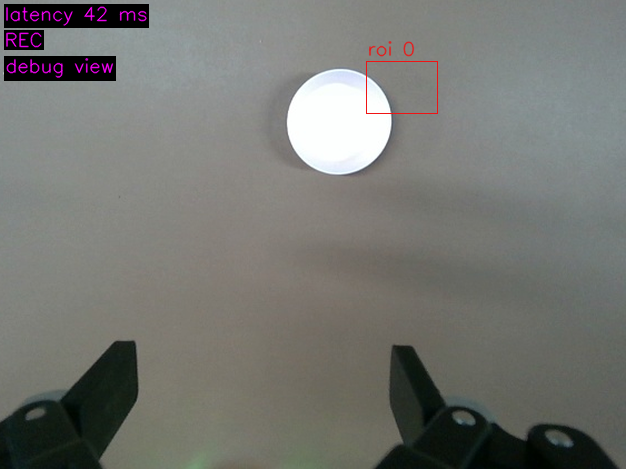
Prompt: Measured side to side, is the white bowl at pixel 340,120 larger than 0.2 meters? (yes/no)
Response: no

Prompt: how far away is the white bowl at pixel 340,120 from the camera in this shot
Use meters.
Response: 0.527

